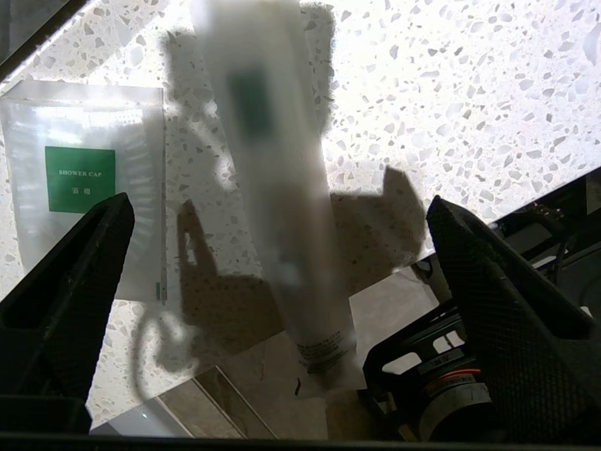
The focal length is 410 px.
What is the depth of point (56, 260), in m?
0.099
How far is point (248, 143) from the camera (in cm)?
16.5
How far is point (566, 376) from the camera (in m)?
0.075
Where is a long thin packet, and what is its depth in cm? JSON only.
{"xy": [278, 206], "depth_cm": 17.2}
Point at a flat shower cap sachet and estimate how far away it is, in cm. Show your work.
Position in the image: (82, 181)
Edge pixels: (11, 191), (162, 190)
Size in the image = sqrt((162 - 11)^2 + (191 - 190)^2) = 151 px
Real size ≈ 6.5 cm
Distance from the camera = focal length * real size / size in the image = 410 * 6.5 / 151 = 17.6 cm
